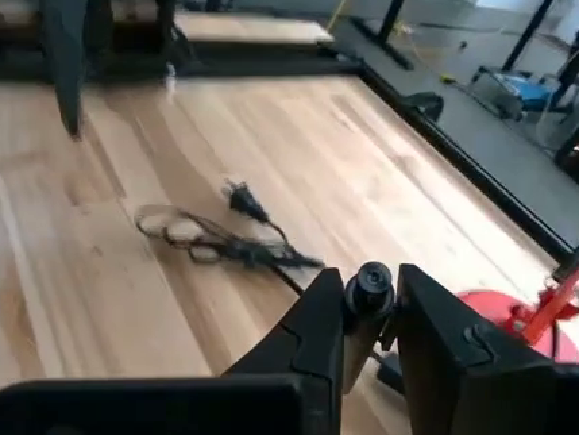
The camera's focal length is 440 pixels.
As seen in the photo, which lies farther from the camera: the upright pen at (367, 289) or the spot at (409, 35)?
the spot at (409, 35)
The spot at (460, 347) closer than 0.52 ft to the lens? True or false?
true
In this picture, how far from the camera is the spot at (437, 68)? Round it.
11 ft
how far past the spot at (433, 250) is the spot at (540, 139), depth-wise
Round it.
8 ft
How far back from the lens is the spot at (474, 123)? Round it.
9 ft
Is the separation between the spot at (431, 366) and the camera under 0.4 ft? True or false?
true
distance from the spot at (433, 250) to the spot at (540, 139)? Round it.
10 ft
